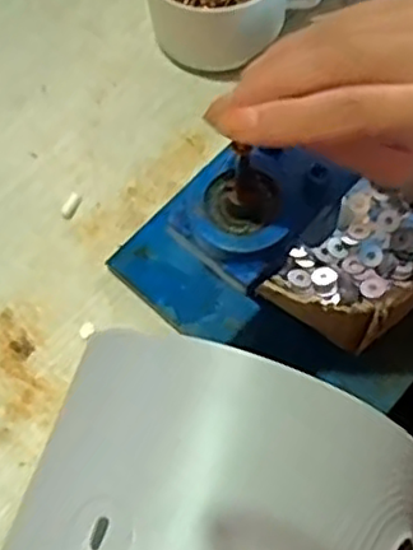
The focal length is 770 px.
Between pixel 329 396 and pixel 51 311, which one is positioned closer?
pixel 329 396

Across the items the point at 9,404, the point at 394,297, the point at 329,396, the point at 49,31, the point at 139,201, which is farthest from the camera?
the point at 49,31

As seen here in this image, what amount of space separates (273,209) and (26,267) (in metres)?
0.260

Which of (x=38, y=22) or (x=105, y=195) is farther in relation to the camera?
(x=38, y=22)

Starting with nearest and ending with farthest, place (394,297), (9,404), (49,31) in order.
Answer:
1. (394,297)
2. (9,404)
3. (49,31)

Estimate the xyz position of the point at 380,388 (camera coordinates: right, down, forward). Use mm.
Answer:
(108, 70, 484)

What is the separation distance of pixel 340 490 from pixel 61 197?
0.351 metres

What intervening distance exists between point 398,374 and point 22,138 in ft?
1.070

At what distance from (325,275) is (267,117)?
0.231 meters

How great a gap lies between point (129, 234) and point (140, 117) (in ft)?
0.337

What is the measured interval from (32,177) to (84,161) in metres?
0.041

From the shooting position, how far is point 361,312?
1.494ft

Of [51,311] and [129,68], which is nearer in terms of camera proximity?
[51,311]

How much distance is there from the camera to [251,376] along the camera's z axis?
27.9 cm

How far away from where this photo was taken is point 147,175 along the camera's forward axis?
575 millimetres

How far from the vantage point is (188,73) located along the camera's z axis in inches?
23.57

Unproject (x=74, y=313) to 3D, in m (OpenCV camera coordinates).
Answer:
(-0.090, 0.026, 0.529)

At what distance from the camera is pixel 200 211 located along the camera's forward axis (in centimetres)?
33.8

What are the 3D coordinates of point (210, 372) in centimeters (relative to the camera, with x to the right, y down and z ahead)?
(0.2, 3.5, 28.4)

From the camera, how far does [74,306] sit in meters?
0.531

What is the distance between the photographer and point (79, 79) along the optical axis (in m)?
0.607

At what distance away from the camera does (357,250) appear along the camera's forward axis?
494mm

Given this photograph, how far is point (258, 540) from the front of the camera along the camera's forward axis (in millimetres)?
258
